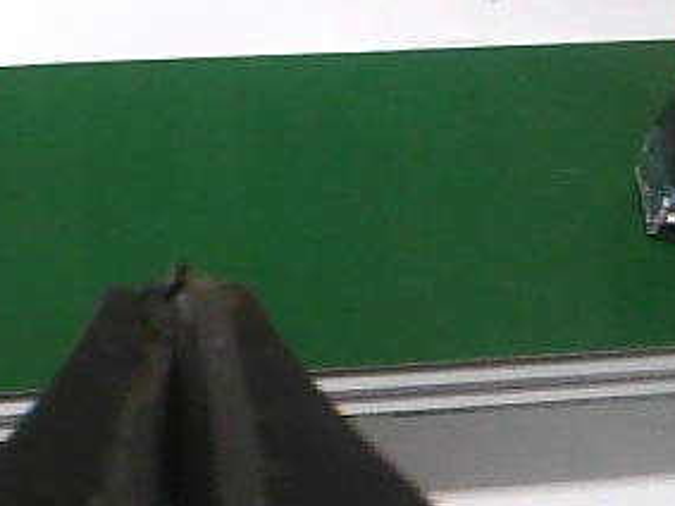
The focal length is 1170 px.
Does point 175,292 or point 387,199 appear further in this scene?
point 387,199

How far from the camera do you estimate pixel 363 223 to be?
399 mm

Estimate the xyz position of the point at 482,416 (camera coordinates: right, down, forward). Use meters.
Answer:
(0.050, 0.057, 0.441)

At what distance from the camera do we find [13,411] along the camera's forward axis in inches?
13.14

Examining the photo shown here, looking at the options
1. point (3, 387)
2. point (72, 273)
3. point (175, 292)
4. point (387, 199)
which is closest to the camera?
point (175, 292)

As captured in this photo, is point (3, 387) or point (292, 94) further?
point (292, 94)

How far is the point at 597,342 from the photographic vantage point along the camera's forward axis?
0.380 m

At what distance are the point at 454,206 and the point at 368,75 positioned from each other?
7.2cm

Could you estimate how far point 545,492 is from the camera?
0.424m

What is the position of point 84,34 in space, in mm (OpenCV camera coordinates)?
(-122, -105, 551)

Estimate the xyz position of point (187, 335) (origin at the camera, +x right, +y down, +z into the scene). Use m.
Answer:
(-0.013, 0.007, 0.106)

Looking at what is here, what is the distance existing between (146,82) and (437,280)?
0.133m

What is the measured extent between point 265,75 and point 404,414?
14.2cm

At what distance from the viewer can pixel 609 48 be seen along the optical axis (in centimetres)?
48.3

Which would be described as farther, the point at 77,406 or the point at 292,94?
the point at 292,94

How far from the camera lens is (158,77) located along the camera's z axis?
43.5cm

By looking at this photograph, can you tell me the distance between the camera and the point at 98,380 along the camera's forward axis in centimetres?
9.5

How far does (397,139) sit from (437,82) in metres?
0.039

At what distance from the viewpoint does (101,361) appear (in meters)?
0.098

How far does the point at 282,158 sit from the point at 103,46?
0.569 feet

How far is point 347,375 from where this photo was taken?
14.12 inches

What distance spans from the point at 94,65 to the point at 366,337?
0.153 m

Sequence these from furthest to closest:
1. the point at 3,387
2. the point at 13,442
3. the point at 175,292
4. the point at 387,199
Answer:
the point at 387,199 → the point at 3,387 → the point at 175,292 → the point at 13,442
